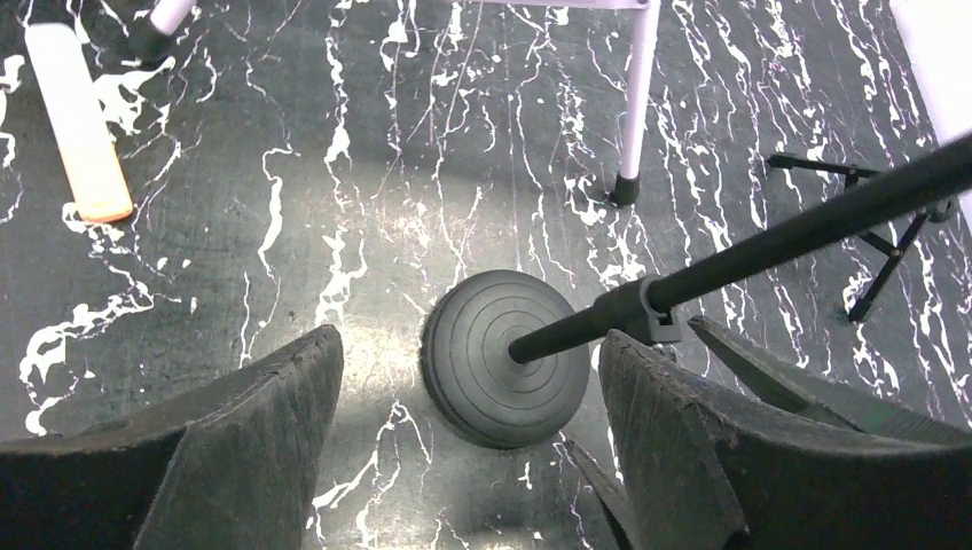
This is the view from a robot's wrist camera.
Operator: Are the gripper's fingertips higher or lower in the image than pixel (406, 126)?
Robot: Lower
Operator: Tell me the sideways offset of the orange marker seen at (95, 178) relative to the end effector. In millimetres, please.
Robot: 198 millimetres left
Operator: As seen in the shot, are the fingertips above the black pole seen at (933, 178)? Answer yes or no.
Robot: No
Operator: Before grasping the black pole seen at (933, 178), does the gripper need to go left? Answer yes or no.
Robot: No
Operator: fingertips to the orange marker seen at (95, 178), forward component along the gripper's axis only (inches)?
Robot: Approx. 4.9 inches
